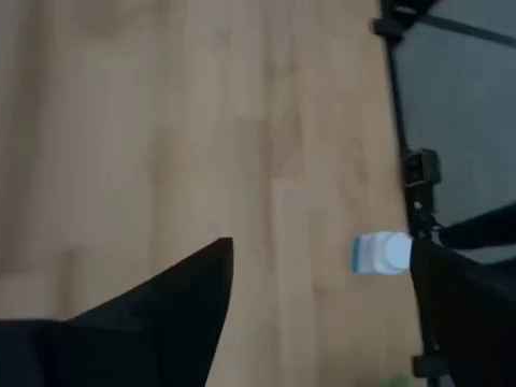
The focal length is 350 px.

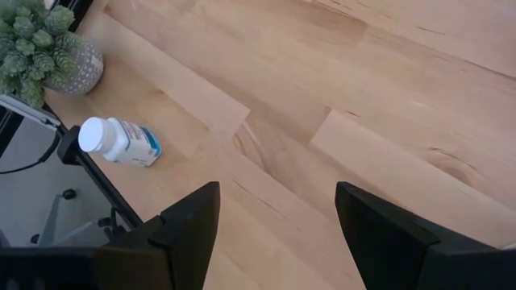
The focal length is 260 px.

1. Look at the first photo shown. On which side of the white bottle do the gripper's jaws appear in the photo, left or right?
left
